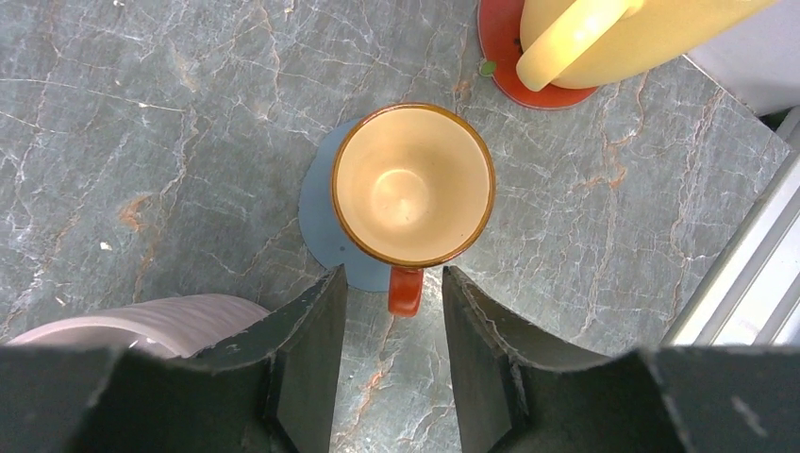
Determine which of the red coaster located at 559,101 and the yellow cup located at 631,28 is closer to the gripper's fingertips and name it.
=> The yellow cup.
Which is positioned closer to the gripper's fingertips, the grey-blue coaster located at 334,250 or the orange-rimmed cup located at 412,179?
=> The orange-rimmed cup.
